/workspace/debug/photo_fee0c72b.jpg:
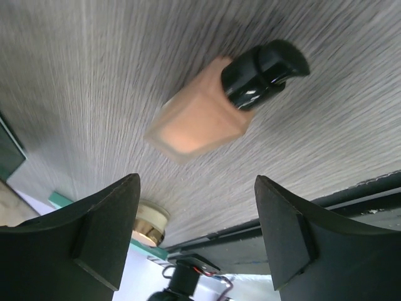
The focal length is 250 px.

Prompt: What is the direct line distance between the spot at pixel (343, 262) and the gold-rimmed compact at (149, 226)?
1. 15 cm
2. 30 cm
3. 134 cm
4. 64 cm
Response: 2. 30 cm

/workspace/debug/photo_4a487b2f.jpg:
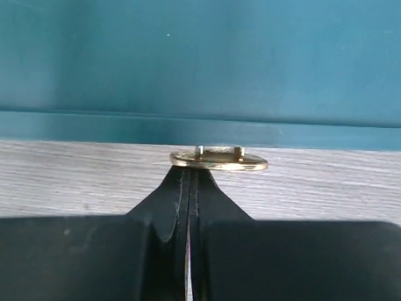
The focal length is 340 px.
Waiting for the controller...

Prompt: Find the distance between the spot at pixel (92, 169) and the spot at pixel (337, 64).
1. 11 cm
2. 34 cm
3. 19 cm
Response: 3. 19 cm

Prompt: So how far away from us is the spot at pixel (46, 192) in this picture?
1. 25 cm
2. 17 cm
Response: 1. 25 cm

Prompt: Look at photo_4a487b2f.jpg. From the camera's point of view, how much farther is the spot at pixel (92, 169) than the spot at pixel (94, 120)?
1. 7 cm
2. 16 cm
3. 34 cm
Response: 2. 16 cm

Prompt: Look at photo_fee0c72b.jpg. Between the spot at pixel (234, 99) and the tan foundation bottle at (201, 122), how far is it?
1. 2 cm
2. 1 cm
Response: 1. 2 cm

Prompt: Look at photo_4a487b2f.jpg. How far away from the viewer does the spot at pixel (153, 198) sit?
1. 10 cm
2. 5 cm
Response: 1. 10 cm

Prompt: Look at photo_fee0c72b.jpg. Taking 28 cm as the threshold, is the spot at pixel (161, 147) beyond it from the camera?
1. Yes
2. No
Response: 2. No

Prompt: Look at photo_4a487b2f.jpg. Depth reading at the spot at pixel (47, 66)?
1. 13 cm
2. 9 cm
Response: 2. 9 cm

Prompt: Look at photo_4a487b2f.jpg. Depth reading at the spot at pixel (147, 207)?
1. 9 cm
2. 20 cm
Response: 1. 9 cm

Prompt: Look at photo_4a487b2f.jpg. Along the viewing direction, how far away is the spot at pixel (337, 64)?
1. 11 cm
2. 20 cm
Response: 1. 11 cm

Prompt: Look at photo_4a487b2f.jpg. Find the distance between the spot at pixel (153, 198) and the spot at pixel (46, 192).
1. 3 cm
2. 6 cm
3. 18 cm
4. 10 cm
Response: 3. 18 cm

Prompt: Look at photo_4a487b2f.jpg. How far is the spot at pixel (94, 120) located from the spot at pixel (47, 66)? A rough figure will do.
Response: 2 cm

